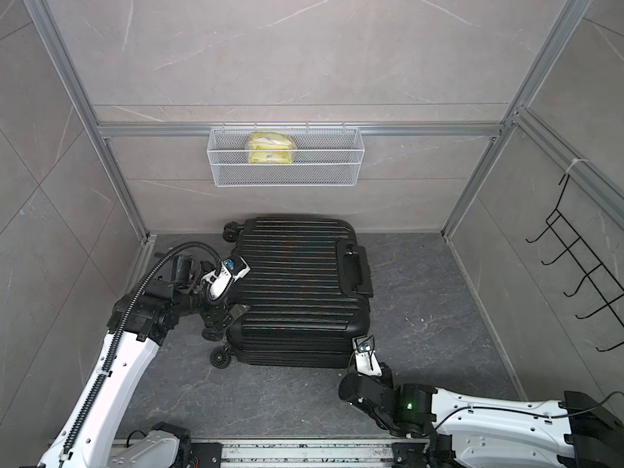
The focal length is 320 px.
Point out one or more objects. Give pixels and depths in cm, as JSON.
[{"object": "white wire mesh basket", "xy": [254, 157], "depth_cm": 88.1}]
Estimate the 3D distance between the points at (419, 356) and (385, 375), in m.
0.263
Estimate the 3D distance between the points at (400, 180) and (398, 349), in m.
0.558
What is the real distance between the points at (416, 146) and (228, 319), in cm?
79.6
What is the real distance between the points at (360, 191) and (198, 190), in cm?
57.2
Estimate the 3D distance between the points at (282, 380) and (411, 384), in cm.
38.6
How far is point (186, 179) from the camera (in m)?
1.087
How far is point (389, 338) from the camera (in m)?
0.956
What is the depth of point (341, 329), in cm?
73.9
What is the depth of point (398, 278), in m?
1.102
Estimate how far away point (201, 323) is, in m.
0.640
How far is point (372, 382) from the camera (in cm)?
60.5
